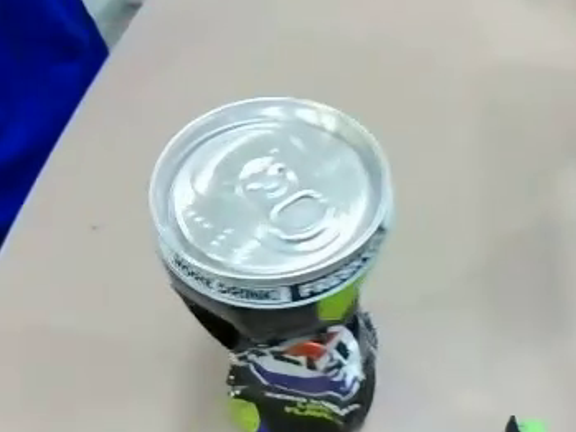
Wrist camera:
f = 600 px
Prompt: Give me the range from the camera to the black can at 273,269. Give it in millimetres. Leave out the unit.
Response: 120

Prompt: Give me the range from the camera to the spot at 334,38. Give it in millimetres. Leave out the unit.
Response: 363

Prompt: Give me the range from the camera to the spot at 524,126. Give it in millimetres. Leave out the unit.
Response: 316

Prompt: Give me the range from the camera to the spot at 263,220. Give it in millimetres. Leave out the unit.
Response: 125

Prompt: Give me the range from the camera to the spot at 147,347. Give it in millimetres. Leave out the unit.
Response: 244

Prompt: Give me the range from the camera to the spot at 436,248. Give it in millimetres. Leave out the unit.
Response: 269

